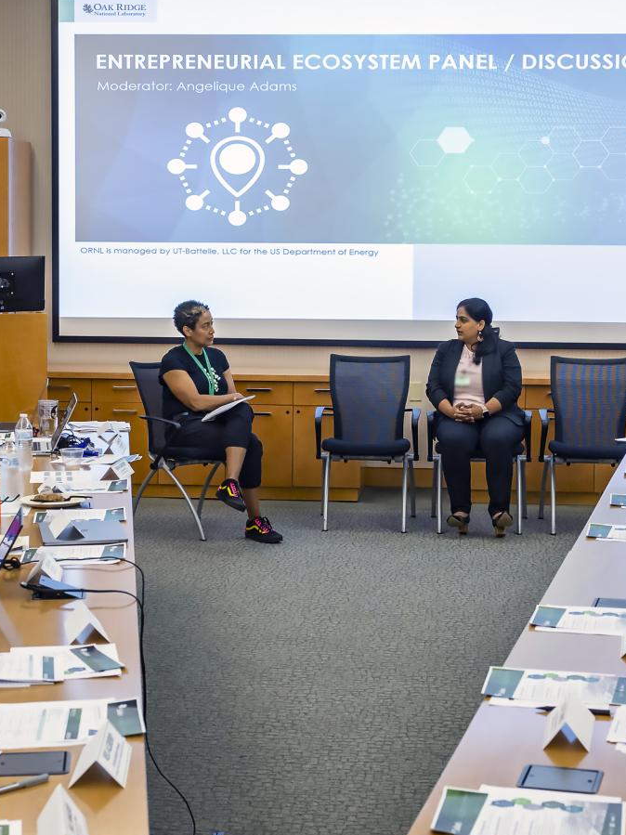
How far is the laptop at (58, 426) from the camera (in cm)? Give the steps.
Endpoints: (76, 393), (35, 452)
Actual span ~ 30.3 cm
Span in the image = sqrt((76 - 35)**2 + (452 - 393)**2) = 72 px
Focal length ~ 1320 px
Depth = focal length * actual span / span in the image = 1320 * 30.3 / 72 = 555.5 cm
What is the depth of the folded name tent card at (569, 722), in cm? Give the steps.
Endpoints: (570, 693), (570, 745)
Actual span ~ 8.3 cm
Span in the image = 745 - 693 = 52 px
Depth = focal length * actual span / span in the image = 1320 * 8.3 / 52 = 210.7 cm
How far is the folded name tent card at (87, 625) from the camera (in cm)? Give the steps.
Endpoints: (63, 640), (111, 640)
Actual span ~ 9.9 cm
Span in the image = 111 - 63 = 48 px
Depth = focal length * actual span / span in the image = 1320 * 9.9 / 48 = 272.2 cm
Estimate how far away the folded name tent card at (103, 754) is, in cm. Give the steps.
Endpoints: (107, 721), (107, 782)
Actual span ~ 9.2 cm
Span in the image = 782 - 721 = 61 px
Depth = focal length * actual span / span in the image = 1320 * 9.2 / 61 = 199.1 cm
